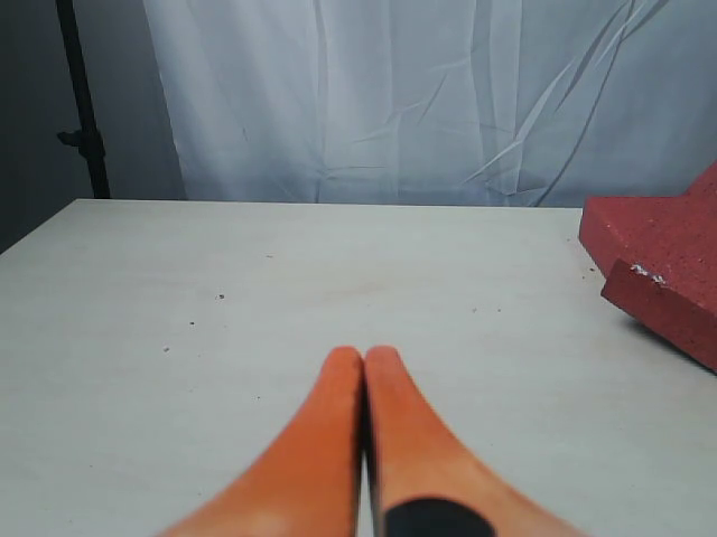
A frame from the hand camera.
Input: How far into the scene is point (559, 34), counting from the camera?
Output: 24.7 inches.
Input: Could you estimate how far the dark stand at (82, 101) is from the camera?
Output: 28.0 inches.
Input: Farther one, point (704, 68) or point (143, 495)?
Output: Point (704, 68).
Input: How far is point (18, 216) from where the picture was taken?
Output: 33.2 inches.
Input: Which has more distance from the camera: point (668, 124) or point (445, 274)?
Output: Point (668, 124).
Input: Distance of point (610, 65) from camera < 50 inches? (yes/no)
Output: Yes.
